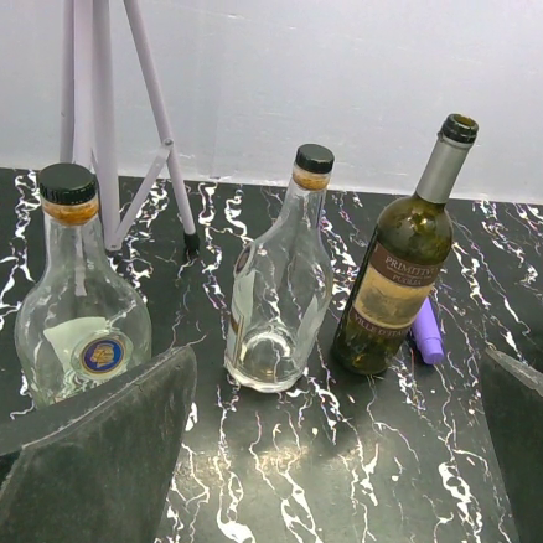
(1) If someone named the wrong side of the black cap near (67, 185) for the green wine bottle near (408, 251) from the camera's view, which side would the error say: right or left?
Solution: left
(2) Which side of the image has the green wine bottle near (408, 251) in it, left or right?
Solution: right
